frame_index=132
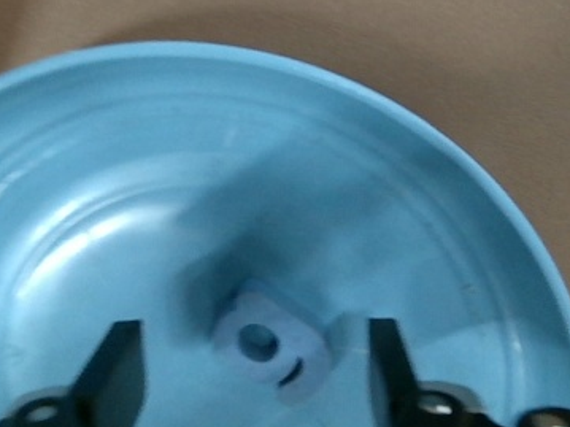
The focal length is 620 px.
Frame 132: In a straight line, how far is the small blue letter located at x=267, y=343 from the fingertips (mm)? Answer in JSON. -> {"result_mm": 5}
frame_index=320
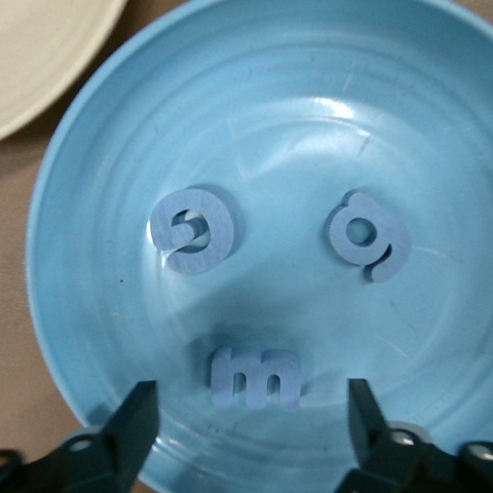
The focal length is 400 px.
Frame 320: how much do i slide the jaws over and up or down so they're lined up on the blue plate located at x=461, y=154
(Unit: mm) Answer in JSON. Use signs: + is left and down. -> {"left_mm": -79, "down_mm": -96}
